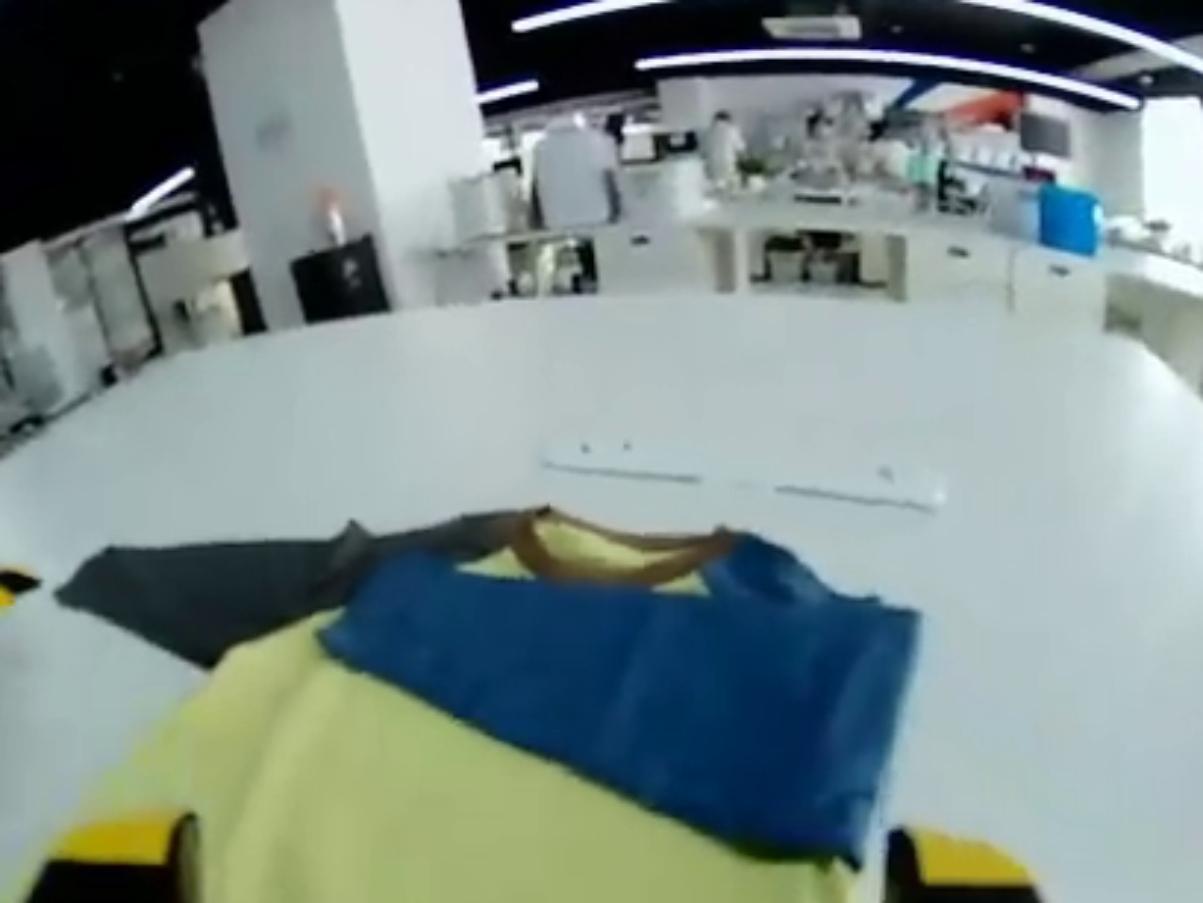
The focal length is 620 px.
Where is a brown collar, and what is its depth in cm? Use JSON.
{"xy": [689, 554], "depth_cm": 34.8}
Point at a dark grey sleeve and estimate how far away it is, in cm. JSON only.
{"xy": [198, 598], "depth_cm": 41.0}
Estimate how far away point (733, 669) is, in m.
0.27
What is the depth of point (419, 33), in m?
2.33
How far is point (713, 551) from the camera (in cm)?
34.5
